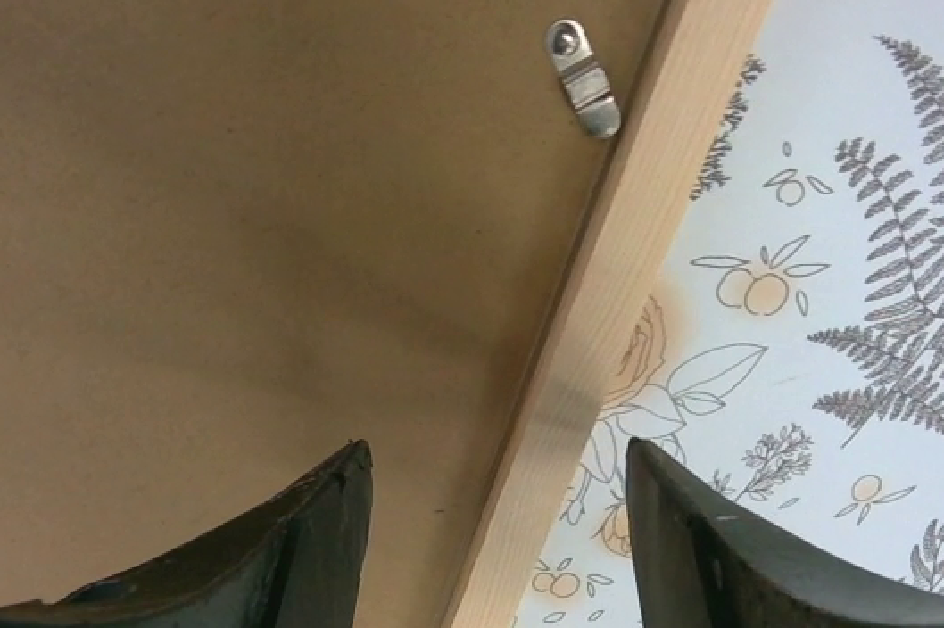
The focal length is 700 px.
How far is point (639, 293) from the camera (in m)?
0.149
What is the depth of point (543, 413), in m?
0.159
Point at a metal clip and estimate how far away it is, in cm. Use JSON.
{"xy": [586, 82], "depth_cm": 13.7}
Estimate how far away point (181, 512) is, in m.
0.173
